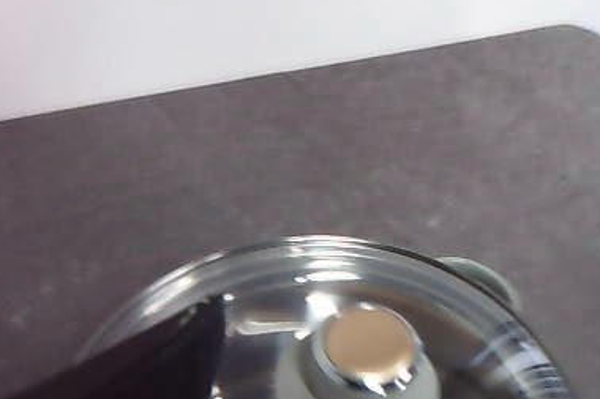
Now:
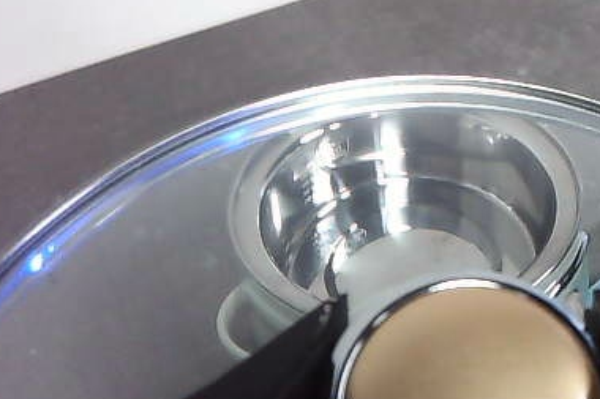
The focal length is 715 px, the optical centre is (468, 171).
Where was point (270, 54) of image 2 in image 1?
[105, 165]
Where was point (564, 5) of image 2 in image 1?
[473, 144]
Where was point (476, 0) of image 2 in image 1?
[374, 125]
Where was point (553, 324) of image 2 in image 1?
moved
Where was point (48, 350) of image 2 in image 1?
out of view
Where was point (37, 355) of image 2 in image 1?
out of view
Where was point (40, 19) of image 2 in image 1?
out of view
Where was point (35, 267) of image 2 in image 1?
out of view
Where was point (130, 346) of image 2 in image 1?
out of view
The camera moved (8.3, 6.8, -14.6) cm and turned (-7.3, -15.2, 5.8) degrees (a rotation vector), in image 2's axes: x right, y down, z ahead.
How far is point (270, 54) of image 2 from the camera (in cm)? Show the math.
In image 1: (105, 165)
Lens distortion: small
Without the rotation = (105, 165) rotated by (7.3, 15.2, -5.8) degrees = (315, 102)
Parallax in y = 102 − 54 = 48 px
Pixels from centre = 102 − 171 = -69 px
Depth = (focal length × move down − pixels from centre × move ahead) / parallax = (715 × 6.8 − (-69) × (-14.6)) / 48 = (4862 − 1007.4) / 48 = 3854.6 / 48 = 80.3 cm
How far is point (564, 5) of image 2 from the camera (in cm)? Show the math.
In image 1: (473, 144)
Lens distortion: small
Without the rotation = (473, 144) rotated by (7.3, 15.2, -5.8) degrees = (661, 38)
Parallax in x = 661 − 564 = 97 px
Pixels from centre = 661 − 468 = 193 px
Depth = (focal length × move right − pixels from centre × move ahead) / parallax = (715 × 8.3 − 193 × (-14.6)) / 97 = (5934.5 − (-2817.8)) / 97 = 8752.3 / 97 = 90.2 cm
